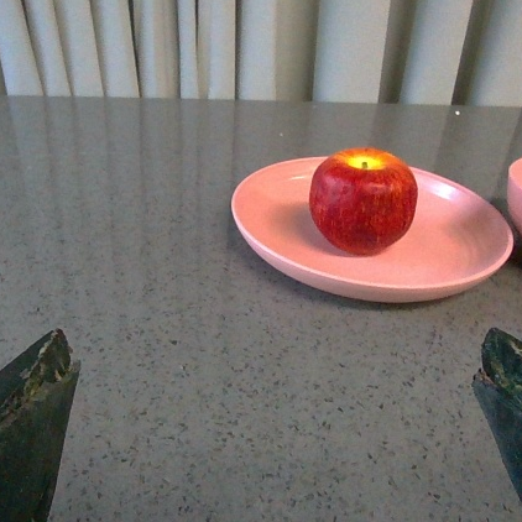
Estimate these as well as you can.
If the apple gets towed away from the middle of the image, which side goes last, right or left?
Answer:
left
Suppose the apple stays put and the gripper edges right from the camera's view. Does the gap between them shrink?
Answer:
yes
